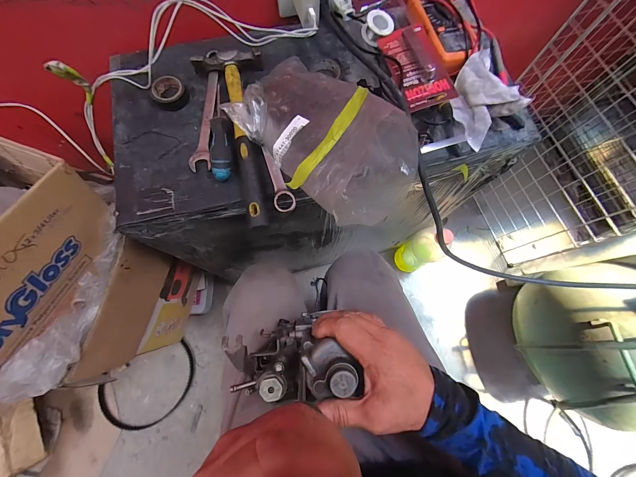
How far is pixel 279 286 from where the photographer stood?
468 mm

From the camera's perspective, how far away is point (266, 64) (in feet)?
1.449

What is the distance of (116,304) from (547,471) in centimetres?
60.6

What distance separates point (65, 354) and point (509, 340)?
1.126m

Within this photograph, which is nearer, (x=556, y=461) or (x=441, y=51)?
(x=556, y=461)

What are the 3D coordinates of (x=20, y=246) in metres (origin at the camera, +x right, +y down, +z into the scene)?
(-0.382, 0.010, 0.354)

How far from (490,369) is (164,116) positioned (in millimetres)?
1185

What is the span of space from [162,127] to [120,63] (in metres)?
0.139

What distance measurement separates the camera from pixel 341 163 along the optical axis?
0.809 feet

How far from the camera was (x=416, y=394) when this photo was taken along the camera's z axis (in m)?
0.262

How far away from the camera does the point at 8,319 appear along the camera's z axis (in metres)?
0.360

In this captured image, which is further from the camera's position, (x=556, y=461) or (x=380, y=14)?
(x=380, y=14)

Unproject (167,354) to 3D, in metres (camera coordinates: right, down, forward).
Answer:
(-0.475, 0.365, 0.873)

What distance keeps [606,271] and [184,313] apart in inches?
41.35

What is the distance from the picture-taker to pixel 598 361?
0.553 meters

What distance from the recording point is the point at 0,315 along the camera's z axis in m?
0.351

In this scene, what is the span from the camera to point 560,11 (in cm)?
54.4

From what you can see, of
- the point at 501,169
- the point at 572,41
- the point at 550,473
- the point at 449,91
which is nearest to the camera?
the point at 550,473

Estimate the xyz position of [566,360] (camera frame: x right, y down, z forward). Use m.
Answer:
(0.571, 0.280, 0.635)

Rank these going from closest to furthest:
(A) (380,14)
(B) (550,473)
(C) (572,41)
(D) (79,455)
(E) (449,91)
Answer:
(B) (550,473) → (E) (449,91) → (A) (380,14) → (C) (572,41) → (D) (79,455)

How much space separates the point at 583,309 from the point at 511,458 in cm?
49.3

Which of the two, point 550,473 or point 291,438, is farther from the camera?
point 550,473

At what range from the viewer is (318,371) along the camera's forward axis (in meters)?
0.276
